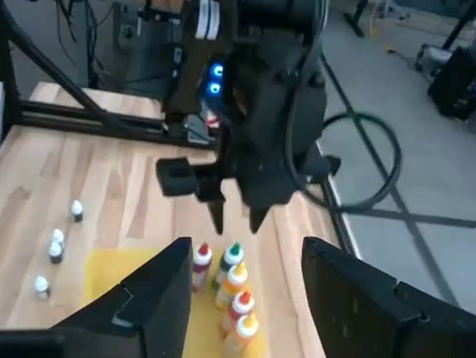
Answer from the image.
In the gripper's forward direction, the gap from the tips to the bottle at (236, 278) measures 36.5 cm.
